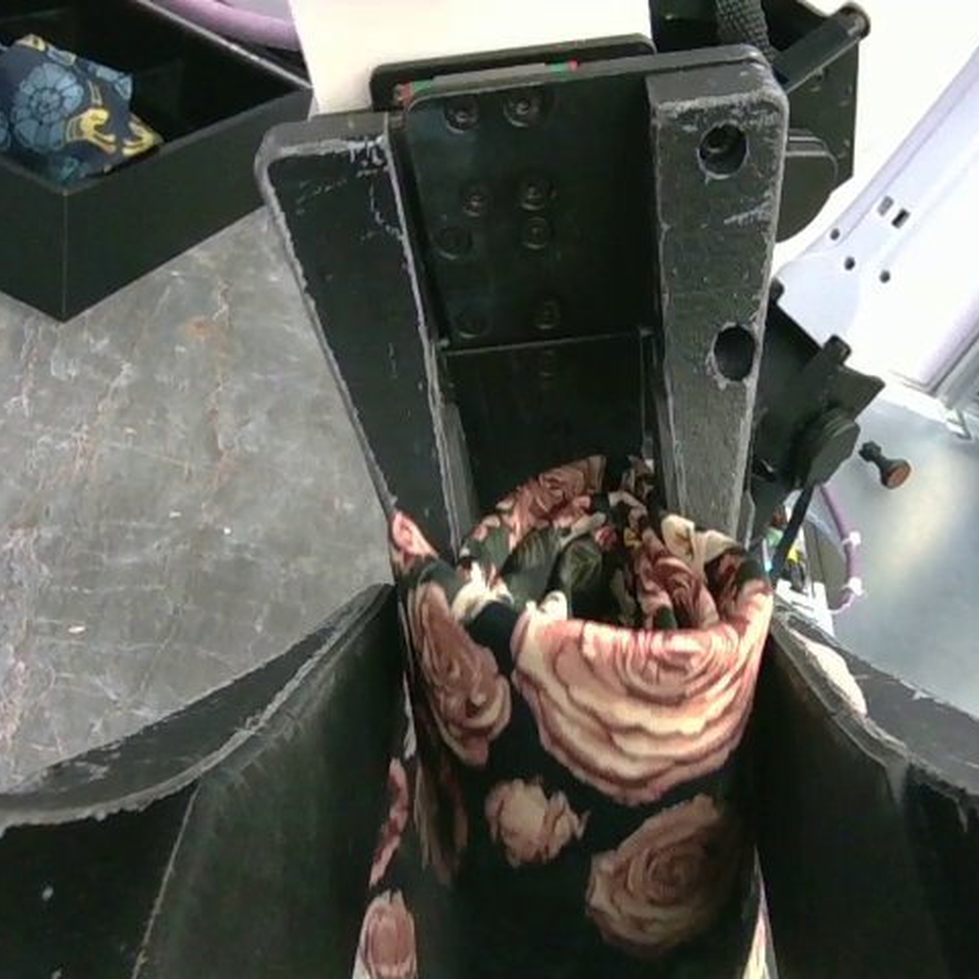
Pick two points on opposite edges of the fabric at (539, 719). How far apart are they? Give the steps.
Real size ~ 4.4 cm
Edge pixels: (406, 715), (742, 726)
Apparent size = sqrt((742 - 406)**2 + (726 - 715)**2) = 336 px
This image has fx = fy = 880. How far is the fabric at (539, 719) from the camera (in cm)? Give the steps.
Distance = focal length * real size / apparent size = 880 * 4.4 / 336 = 11.5 cm
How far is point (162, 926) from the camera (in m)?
0.06
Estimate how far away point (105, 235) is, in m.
0.46
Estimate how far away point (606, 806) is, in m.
0.10
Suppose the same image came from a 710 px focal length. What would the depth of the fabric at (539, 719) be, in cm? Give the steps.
Distance = focal length * real size / apparent size = 710 * 4.4 / 336 = 9.3 cm
